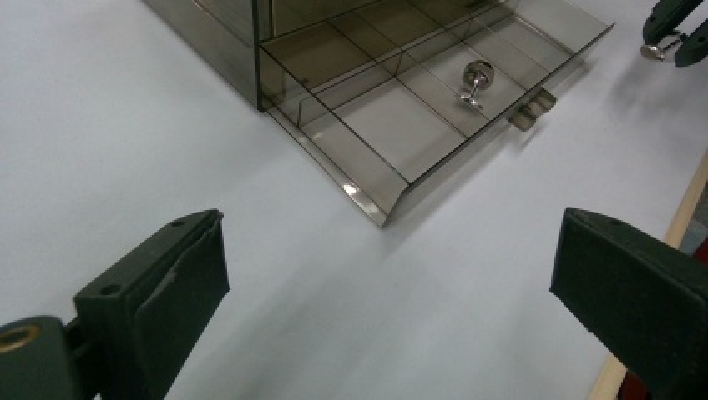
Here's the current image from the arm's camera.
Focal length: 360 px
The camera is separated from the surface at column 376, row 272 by 14.9 cm.
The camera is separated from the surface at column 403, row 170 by 17.9 cm.
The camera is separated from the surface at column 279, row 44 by 16.1 cm.
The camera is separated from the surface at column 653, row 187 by 20.8 cm.
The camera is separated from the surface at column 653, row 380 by 6.5 cm.
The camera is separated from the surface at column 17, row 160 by 14.6 cm.
